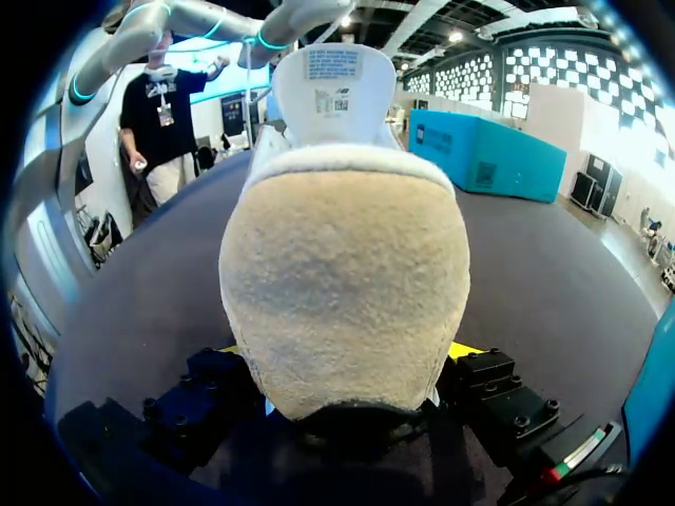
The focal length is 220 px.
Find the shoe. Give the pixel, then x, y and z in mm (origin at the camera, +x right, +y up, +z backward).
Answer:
(342, 286), at (-2, -6, -50)

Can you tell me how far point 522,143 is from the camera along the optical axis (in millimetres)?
285

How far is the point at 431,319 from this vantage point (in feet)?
0.184

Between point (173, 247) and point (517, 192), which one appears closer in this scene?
point (173, 247)

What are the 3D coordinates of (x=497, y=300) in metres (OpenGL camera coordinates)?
(0.123, -0.035, -0.158)

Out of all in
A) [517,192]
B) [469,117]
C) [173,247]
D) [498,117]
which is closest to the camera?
[173,247]

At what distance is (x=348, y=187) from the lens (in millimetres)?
47

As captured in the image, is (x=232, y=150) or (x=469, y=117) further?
(x=232, y=150)

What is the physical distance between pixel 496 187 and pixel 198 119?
4.419m

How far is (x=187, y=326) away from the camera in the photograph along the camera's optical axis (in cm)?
13.5

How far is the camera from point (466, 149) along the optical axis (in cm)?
32.1

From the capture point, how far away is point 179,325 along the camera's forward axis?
134 mm

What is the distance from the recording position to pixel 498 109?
4184 mm

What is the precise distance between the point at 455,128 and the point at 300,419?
18.46 inches

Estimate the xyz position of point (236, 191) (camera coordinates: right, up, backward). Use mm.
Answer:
(-217, 128, -363)

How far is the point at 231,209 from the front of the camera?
0.981 feet

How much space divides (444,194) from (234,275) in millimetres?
59

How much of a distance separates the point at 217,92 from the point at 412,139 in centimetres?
159.6
